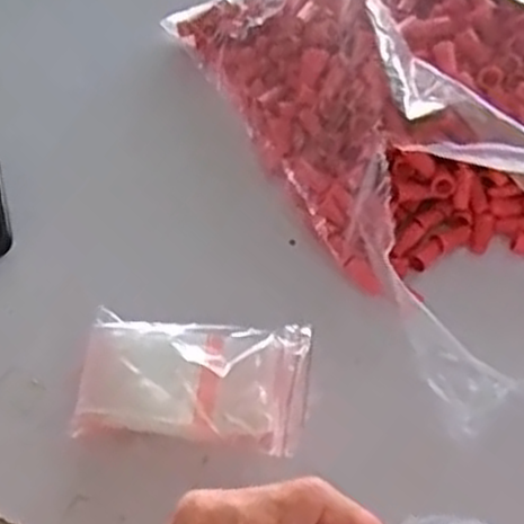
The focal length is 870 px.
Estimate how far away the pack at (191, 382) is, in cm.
43.6
